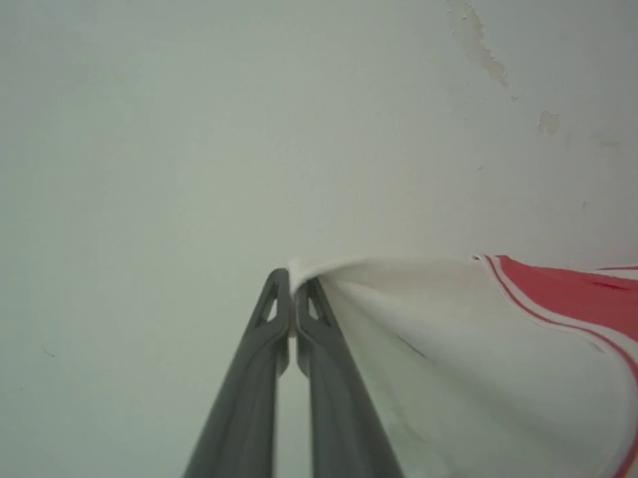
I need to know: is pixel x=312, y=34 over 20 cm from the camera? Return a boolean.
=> True
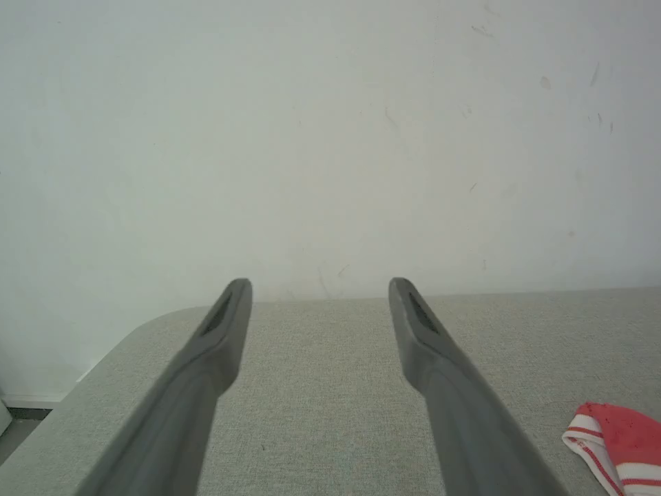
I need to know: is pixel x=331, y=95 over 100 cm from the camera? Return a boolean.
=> False
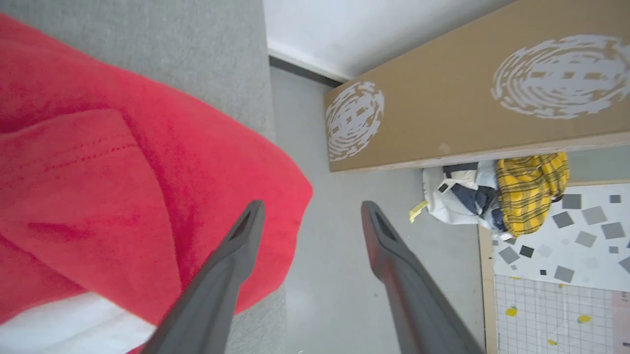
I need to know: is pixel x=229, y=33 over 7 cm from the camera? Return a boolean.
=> True
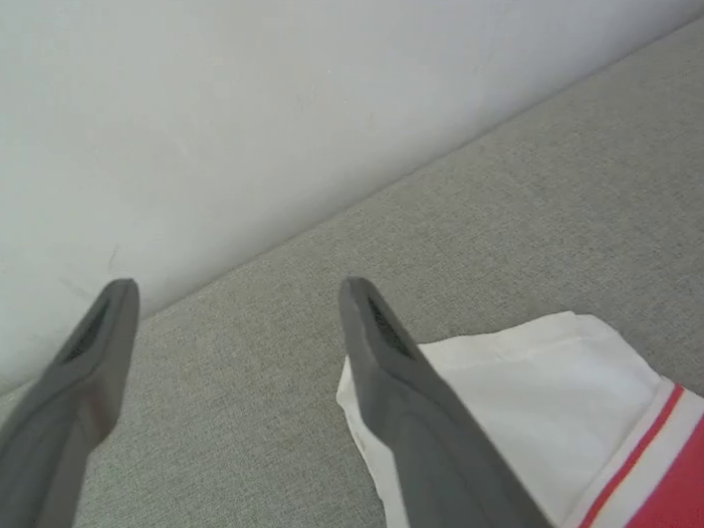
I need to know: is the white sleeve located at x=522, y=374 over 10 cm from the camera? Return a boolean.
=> True
